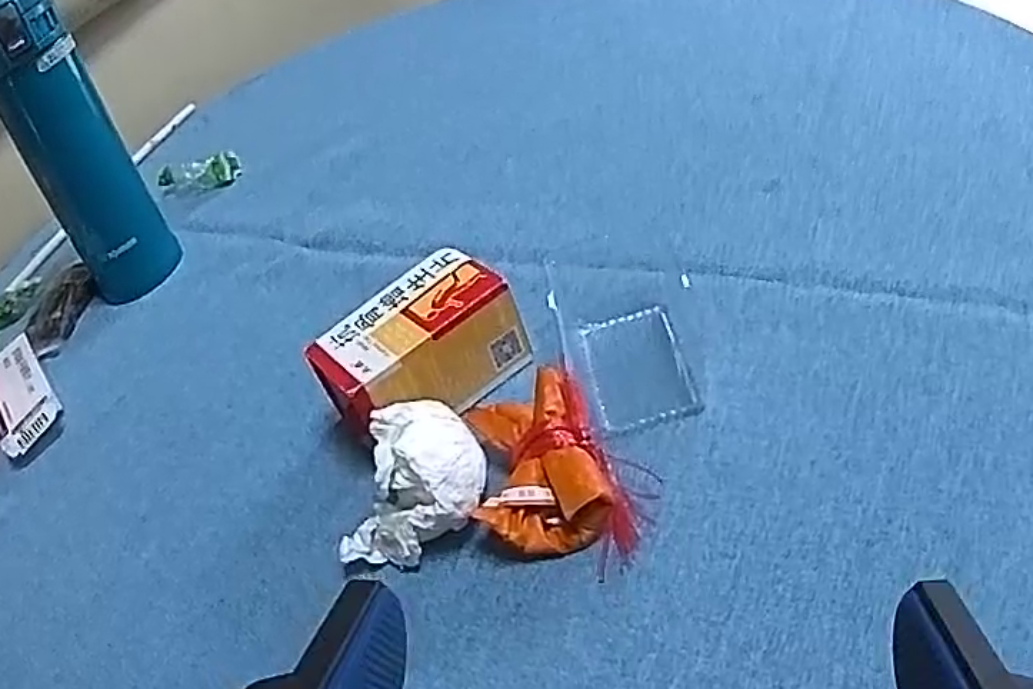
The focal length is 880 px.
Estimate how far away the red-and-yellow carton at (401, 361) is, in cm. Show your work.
Actual span: about 8.5 cm
Edges: (335, 406), (511, 289)
Span in pixels = sqrt((511 - 335)^2 + (406 - 289)^2) = 211 px
Depth = focal length * actual span / span in pixels = 880 * 8.5 / 211 = 35.5 cm
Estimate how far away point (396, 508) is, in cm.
30.7
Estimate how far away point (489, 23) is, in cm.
69.9
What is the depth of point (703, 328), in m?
0.376
